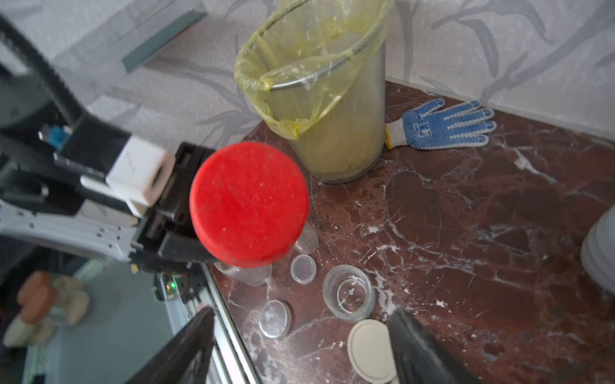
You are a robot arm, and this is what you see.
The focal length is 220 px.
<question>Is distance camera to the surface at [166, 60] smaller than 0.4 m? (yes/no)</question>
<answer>no</answer>
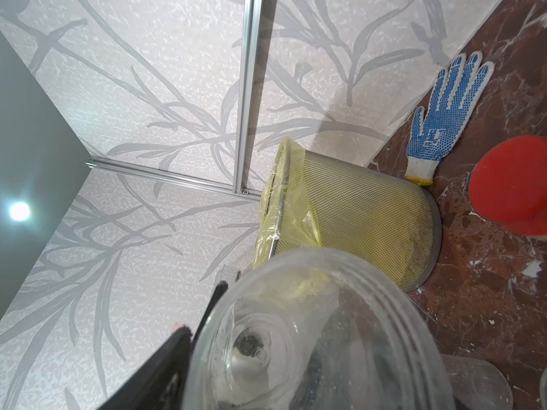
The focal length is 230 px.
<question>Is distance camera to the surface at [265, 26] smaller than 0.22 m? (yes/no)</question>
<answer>no</answer>
